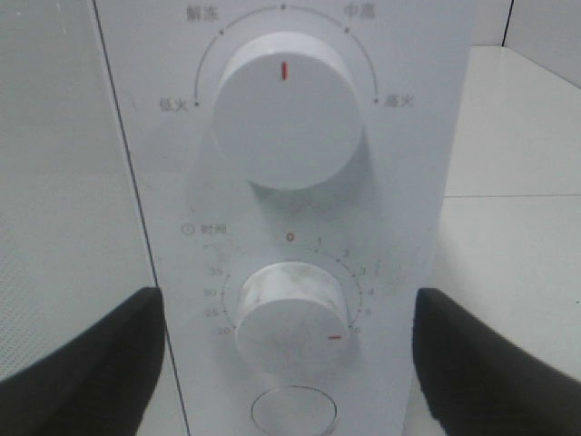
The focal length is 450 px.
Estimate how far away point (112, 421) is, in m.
0.09
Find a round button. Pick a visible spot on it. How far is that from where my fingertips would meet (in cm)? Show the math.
Where the fingertips would meet: at (291, 317), depth ≈ 12.0 cm
Round button: at (293, 412), depth ≈ 20.0 cm
Ahead = object depth - fingertip depth = 20.0 - 12.0 = 8.0 cm
Right of the fingertips ≈ 0.1 cm
Down from the fingertips ≈ 6.2 cm
Total distance = √(ahead² + right² + down²) = √(8.0² + 0.1² + 6.2²) = 10.1 cm
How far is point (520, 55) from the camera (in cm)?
93.7
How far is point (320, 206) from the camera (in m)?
0.15
